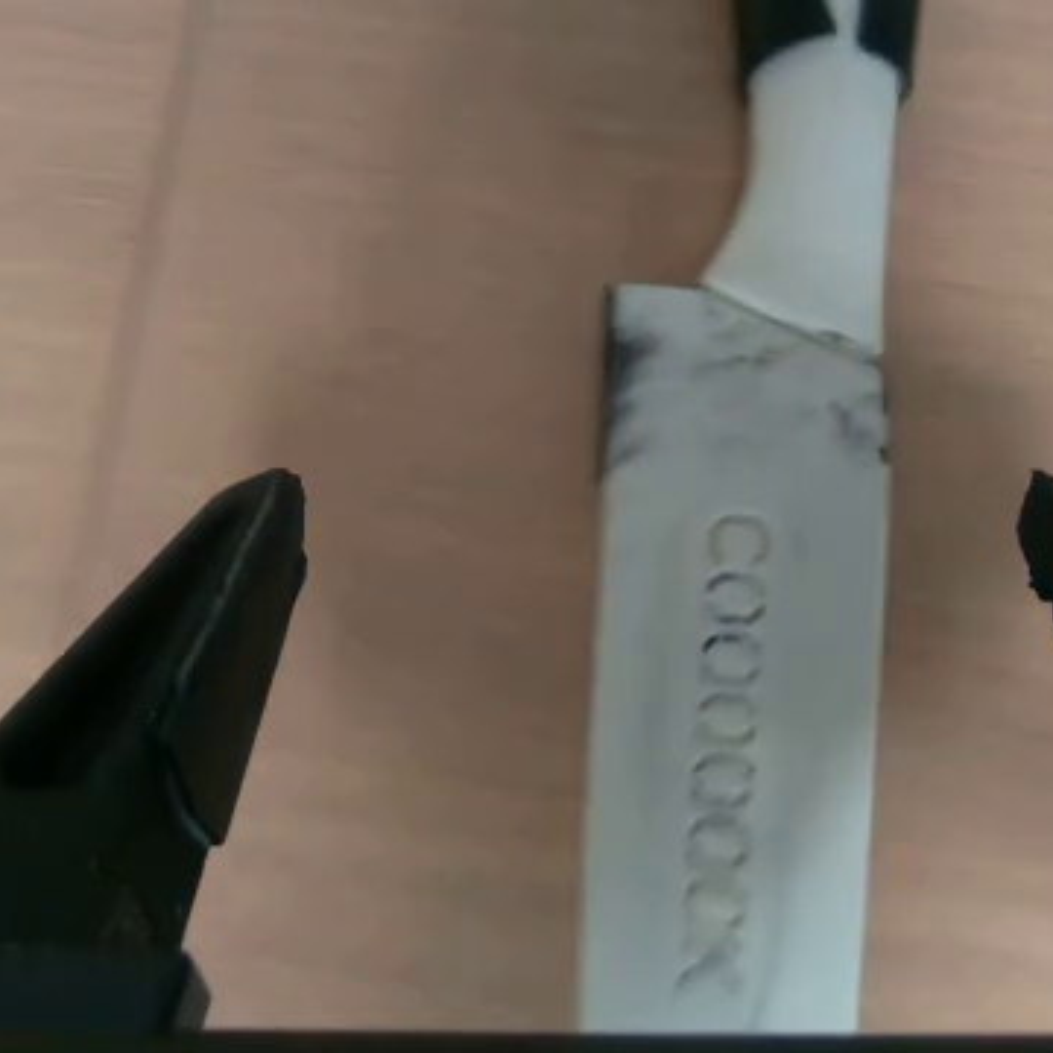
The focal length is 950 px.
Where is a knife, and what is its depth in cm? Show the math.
Location: (750, 399)
Edge pixels: (603, 507), (884, 523)
Span in the image = √((884 - 603)² + (523 - 507)²) = 281 px
True span ≈ 4.5 cm
Depth = focal length · true span / span in the image = 950 · 4.5 / 281 = 15.2 cm
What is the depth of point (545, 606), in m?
0.16
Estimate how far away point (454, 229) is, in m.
0.17
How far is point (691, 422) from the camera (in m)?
0.15
